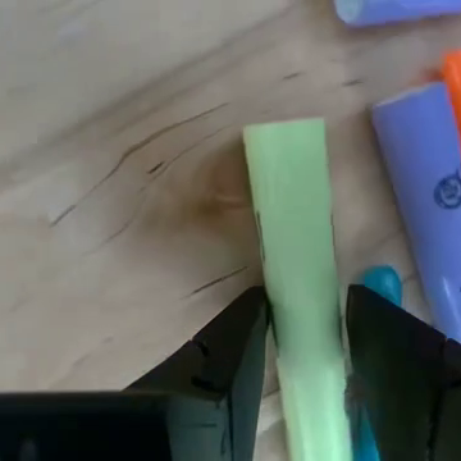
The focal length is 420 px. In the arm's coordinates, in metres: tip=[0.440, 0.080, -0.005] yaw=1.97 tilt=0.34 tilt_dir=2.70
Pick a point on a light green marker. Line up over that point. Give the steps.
Light green marker: pixel (290, 219)
Where the gripper would land: (311, 303)
Offset right in the image ≈ -0.009 m
Offset up in the image ≈ 0.023 m
Image right, in the arm's axes = (cos(yaw), sin(yaw)) = (cos(1.97), sin(1.97)) = (-0.389, 0.921)
Image up, in the arm's axes = (-sin(yaw), cos(yaw)) = (-0.921, -0.389)
Move = offset right × image right + offset up × image up = -0.009 × (-0.389, 0.921) + 0.023 × (-0.921, -0.389) = (-0.018, -0.017) m
Goal = tip + move = (0.440, 0.080) + (-0.018, -0.017) = (0.422, 0.063) m
Length of the move = √((-0.018)² + (-0.017)²) = 0.025 m
Lined up before moving (within 0.02 m)? 0.025 ≥ 0.02, so no
